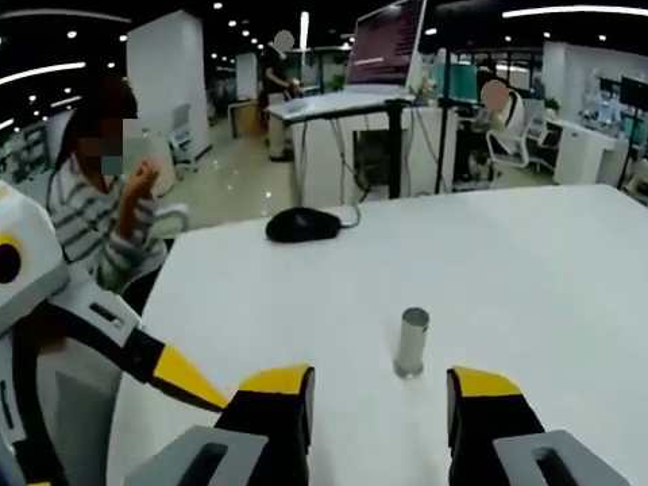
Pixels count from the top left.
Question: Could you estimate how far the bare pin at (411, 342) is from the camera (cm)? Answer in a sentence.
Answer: The bare pin at (411, 342) sits 18.5 centimeters from the camera.

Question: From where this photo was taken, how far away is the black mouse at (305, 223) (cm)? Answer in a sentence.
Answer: The distance between the lens and the black mouse at (305, 223) is 39.9 centimeters.

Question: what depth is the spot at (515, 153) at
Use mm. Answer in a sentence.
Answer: From the lens, the spot at (515, 153) is about 1736 millimeters away.

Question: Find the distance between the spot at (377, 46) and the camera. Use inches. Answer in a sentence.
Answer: The spot at (377, 46) lies at roughly 22.0 inches from the camera.

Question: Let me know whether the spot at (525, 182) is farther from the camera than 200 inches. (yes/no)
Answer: no

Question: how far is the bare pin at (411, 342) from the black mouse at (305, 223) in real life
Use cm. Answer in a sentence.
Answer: As the crow flies, the black mouse at (305, 223) to the bare pin at (411, 342) is 24.9 centimeters.

